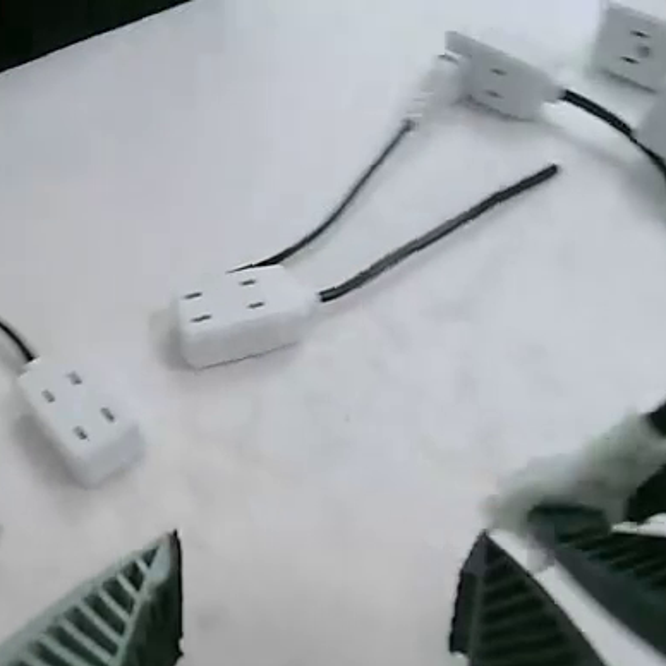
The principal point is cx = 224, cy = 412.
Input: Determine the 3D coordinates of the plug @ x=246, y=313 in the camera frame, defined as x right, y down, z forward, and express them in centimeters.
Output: (0.8, -3.8, 29.5)
